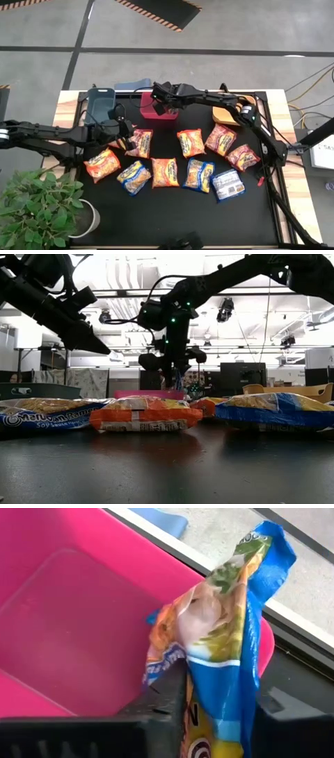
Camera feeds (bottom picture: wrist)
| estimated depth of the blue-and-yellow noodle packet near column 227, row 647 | 7.6 centimetres |
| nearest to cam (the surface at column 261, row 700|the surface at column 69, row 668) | The surface at column 261, row 700 |
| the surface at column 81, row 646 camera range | 18.2 centimetres |
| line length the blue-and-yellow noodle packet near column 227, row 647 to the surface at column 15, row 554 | 16.2 centimetres |
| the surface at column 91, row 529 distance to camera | 15.7 centimetres |
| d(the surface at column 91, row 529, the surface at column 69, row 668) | 10.1 centimetres |
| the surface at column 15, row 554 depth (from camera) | 16.4 centimetres |
